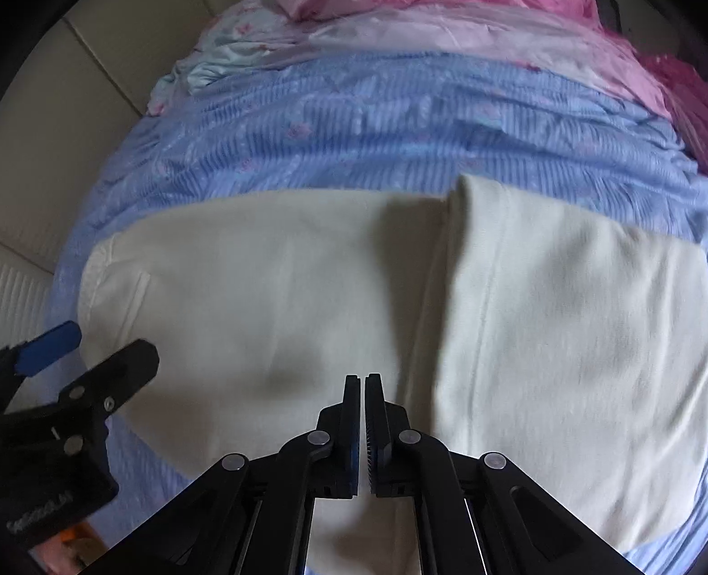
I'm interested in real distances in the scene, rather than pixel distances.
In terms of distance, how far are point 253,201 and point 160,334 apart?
0.415ft

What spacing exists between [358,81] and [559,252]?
0.234m

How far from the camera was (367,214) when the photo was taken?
0.531ft

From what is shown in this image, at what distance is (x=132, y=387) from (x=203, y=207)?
0.151 metres

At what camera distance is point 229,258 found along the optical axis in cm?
18.5

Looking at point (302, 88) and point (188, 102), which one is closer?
point (302, 88)

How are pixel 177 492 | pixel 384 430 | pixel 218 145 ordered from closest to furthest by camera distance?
1. pixel 384 430
2. pixel 177 492
3. pixel 218 145

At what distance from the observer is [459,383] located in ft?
0.449

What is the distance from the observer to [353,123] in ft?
0.648

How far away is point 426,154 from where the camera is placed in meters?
0.196

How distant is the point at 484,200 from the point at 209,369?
0.622 ft

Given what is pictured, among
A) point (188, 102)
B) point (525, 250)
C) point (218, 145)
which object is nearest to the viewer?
point (525, 250)

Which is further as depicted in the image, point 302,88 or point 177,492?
point 302,88

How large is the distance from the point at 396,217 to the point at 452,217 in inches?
1.52

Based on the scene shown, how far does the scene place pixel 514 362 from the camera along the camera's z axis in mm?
134

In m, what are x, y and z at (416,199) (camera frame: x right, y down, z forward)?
(0.036, -0.052, 0.155)

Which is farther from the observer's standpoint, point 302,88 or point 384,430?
point 302,88

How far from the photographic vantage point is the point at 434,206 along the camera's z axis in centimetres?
15.3

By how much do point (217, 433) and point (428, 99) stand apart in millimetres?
298

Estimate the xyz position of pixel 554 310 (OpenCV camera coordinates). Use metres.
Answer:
(0.120, 0.012, 0.135)

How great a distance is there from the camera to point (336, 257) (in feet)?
0.552

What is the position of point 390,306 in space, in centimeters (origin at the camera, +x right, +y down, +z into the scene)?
(2.1, 1.1, 15.7)

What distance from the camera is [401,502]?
4.40 inches
